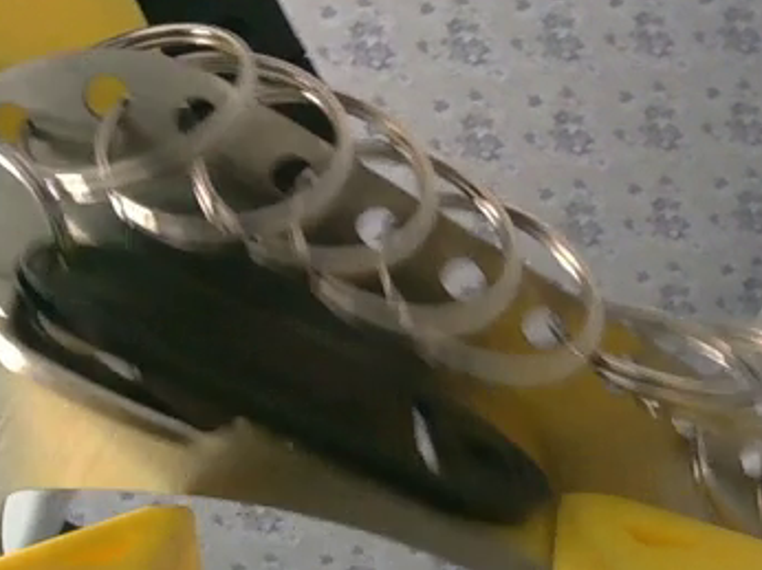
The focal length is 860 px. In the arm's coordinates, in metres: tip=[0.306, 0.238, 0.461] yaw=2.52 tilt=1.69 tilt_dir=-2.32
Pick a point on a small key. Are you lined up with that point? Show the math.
Small key: pixel (203, 340)
Going straight down, the gripper lands at: (376, 539)
Gap right in the picture: about 0.012 m (measured in the arm's xy plane; from this camera angle, the point appears left of the landing spot)
Gap up in the picture: about -0.013 m (measured in the arm's xy plane; from this camera angle, the point appears above the landing spot)
Picture right, in the arm's axes = (cos(yaw), sin(yaw)) = (cos(2.52), sin(2.52)) = (-0.813, 0.582)
Picture up, in the arm's axes = (-sin(yaw), cos(yaw)) = (-0.582, -0.813)
Move = gap right * picture right + gap up * picture up = 0.012 * (-0.813, 0.582) + (-0.013) * (-0.582, -0.813) = (-0.002, 0.018) m
New position = tip + move = (0.306, 0.238) + (-0.002, 0.018) = (0.304, 0.256) m
Distance to move = sqrt((-0.002)^2 + 0.018^2) = 0.018 m
Lined up (within 0.02 m)? 0.018 < 0.02, so yes
